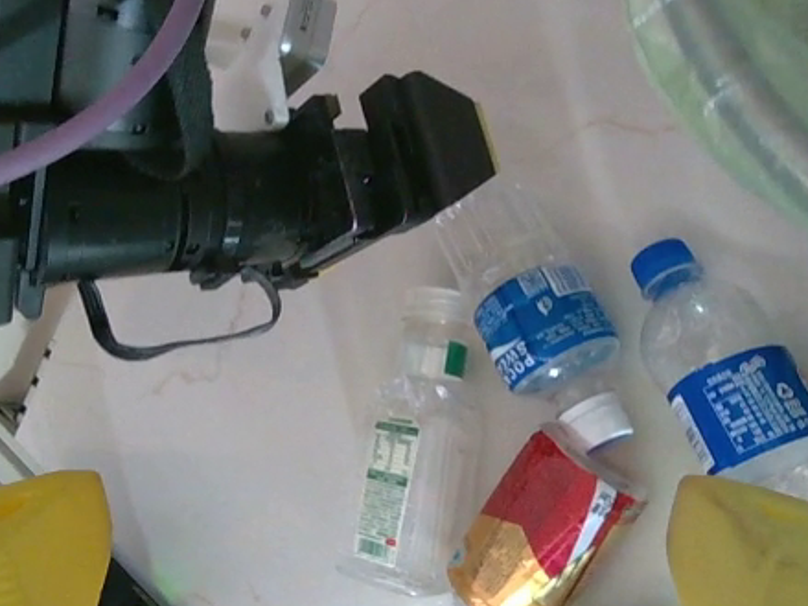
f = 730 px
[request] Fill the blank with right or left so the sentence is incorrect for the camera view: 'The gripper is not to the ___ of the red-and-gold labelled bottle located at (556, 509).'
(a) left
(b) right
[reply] a
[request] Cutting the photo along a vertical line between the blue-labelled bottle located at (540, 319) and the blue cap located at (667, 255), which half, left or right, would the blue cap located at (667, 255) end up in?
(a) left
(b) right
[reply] b
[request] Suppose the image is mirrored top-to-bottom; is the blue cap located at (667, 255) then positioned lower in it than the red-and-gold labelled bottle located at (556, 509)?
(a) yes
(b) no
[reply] a
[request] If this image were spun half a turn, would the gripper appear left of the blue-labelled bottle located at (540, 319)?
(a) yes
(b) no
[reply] b
